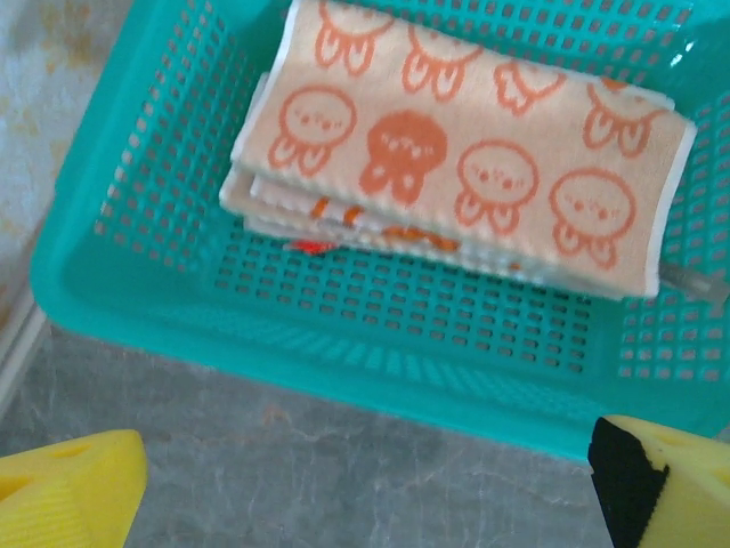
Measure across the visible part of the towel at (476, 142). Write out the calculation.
Physical size ≈ 25.4 cm
Opposite edges: (272, 77), (670, 204)
Apparent size = √((670 - 272)² + (204 - 77)²) = 418 px
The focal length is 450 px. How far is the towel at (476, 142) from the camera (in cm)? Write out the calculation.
Depth = focal length · physical size / apparent size = 450 · 25.4 / 418 = 27.3 cm
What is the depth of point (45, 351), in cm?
30.9
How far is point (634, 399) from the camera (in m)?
0.26
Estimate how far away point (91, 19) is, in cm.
34.2
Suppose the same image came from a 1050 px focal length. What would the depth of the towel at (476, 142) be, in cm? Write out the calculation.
Depth = focal length · physical size / apparent size = 1050 · 25.4 / 418 = 63.8 cm
